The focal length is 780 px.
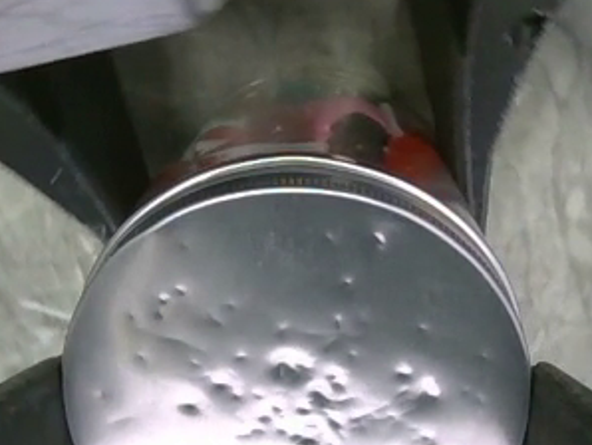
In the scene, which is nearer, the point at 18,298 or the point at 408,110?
the point at 408,110

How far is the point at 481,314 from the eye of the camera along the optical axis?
12.7cm

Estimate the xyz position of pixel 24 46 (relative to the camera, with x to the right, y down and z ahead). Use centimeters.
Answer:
(-2.2, -1.4, 6.6)

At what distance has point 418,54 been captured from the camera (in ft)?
0.694

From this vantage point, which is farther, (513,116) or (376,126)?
(513,116)

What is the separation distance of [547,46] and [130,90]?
0.372ft

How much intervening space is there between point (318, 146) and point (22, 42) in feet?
0.308

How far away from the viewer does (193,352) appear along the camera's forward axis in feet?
0.431

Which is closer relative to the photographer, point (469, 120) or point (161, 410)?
point (161, 410)

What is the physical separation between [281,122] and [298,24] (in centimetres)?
4.5

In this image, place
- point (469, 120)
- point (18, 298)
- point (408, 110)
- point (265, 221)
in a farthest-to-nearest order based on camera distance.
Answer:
point (18, 298) > point (408, 110) > point (469, 120) > point (265, 221)

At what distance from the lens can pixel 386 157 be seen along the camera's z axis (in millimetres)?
162

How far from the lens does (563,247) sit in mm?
229

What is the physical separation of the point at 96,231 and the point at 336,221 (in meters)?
0.079

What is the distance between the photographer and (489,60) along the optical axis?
0.151 m

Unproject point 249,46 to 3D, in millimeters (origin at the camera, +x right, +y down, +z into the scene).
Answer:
(-12, -47, 214)

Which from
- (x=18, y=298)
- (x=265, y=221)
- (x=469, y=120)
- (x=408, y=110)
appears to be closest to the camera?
(x=265, y=221)

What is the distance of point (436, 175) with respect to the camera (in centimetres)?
16.8

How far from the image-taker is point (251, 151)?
14.8 centimetres

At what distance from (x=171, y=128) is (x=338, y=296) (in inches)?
4.34

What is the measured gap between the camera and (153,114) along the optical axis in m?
0.221

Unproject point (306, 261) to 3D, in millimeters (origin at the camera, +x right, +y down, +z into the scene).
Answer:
(2, 6, 125)
